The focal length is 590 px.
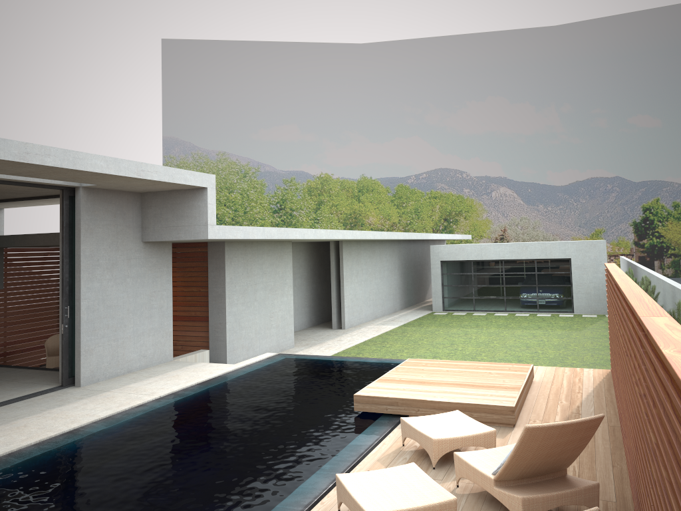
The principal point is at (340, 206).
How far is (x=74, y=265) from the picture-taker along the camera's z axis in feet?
32.2

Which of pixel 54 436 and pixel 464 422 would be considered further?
pixel 54 436

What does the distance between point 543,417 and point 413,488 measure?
10.7 feet

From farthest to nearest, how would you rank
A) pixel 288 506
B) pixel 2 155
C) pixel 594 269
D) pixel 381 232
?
pixel 594 269 → pixel 381 232 → pixel 2 155 → pixel 288 506

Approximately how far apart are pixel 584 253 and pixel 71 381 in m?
18.9

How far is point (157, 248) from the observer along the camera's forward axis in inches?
449

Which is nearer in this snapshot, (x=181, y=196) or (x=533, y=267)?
(x=181, y=196)

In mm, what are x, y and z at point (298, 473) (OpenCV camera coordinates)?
(-404, 2556, 5624)

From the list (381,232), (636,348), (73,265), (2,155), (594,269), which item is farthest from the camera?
(594,269)

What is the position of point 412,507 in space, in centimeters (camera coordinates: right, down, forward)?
(51, 215, 419)

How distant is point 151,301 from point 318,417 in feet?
16.5

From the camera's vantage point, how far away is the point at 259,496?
16.8ft

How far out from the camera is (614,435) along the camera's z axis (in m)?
6.41

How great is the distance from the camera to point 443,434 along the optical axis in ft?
18.9

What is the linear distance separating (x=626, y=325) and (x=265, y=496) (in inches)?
131

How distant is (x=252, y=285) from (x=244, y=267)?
0.59m

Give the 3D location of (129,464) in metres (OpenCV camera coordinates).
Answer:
(-2.15, 2.64, 5.99)

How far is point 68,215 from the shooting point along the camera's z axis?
9.76 m

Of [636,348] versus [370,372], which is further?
[370,372]

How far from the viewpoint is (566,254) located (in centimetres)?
2277

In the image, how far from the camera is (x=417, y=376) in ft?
27.8

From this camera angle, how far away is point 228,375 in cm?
1009

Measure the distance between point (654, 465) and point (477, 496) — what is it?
8.69 ft
